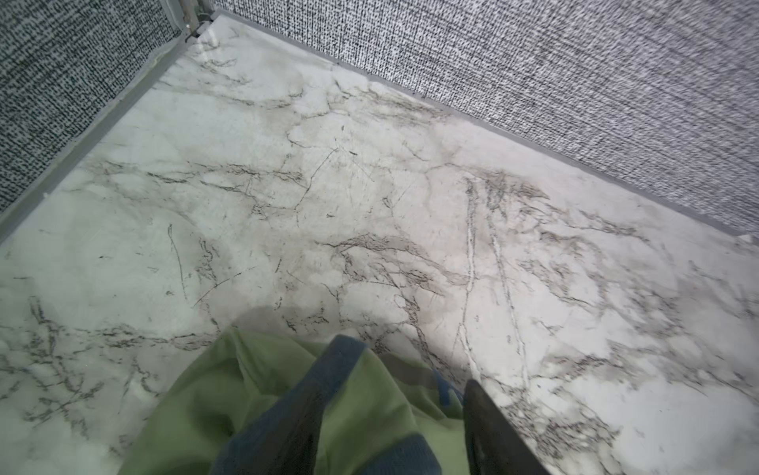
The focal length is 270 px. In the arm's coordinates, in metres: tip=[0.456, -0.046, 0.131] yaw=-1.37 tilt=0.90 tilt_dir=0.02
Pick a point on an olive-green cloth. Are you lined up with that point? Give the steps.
Olive-green cloth: at (251, 367)
Where the gripper would land if lowered vertically: (351, 383)
Offset right in the picture ≈ -0.066 m
Offset up in the picture ≈ 0.010 m
Picture right, in the arm's axes = (cos(yaw), sin(yaw)) = (cos(-1.37), sin(-1.37)) = (0.199, -0.980)
Picture up, in the arm's axes = (-sin(yaw), cos(yaw)) = (0.980, 0.199)
Move = offset right × picture right + offset up × picture up = -0.066 × (0.199, -0.980) + 0.010 × (0.980, 0.199) = (-0.003, 0.067) m
Goal = tip + move = (0.456, -0.046) + (-0.003, 0.067) = (0.453, 0.021) m
Distance to move = √((-0.003)² + 0.067²) = 0.067 m
Lined up (within 0.02 m)? 0.067 ≥ 0.02, so no
